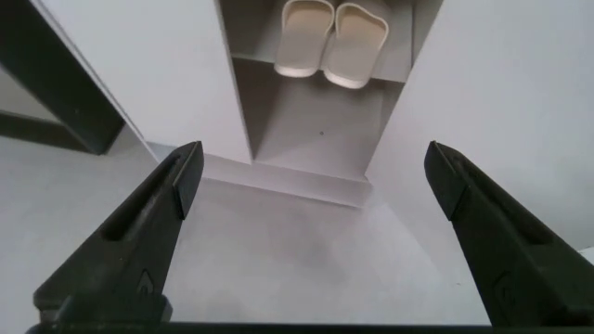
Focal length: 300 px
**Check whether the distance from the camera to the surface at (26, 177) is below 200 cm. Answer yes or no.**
yes

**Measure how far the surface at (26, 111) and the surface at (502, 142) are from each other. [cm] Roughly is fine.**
about 100 cm

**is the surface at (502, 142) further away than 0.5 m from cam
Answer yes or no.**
no

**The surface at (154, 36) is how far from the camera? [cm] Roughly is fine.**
about 45 cm

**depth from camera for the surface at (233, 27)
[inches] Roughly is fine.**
about 23 in

